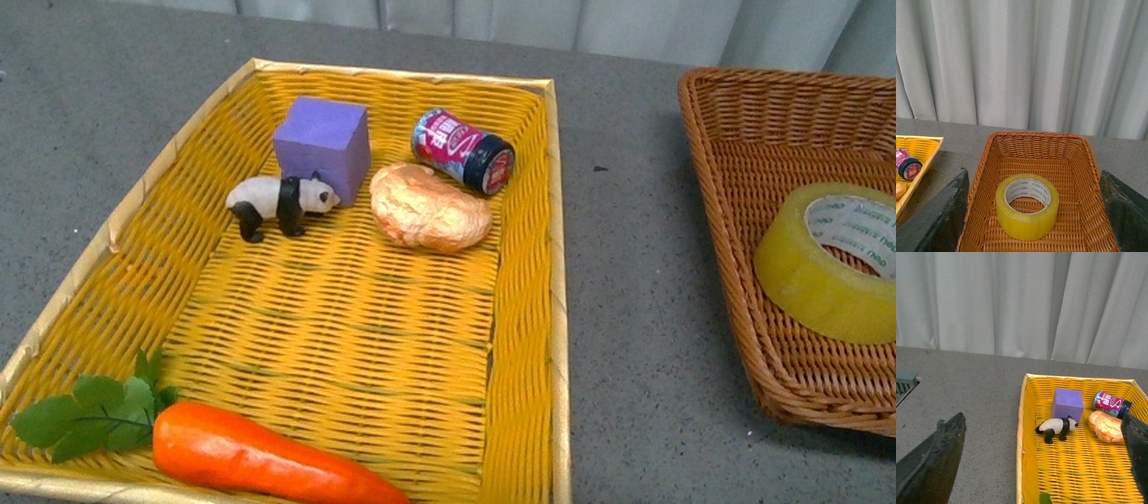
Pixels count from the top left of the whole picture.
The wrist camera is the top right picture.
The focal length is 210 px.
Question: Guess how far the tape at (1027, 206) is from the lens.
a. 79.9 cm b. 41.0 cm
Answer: b

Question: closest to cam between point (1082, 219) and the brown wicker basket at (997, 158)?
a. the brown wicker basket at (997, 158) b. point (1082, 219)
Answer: b

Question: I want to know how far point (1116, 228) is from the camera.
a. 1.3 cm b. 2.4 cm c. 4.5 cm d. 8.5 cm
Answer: d

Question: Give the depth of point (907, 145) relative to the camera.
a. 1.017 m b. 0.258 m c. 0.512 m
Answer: c

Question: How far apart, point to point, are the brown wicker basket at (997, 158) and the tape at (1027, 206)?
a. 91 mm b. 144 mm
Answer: b

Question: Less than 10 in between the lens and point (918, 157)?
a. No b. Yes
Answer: a

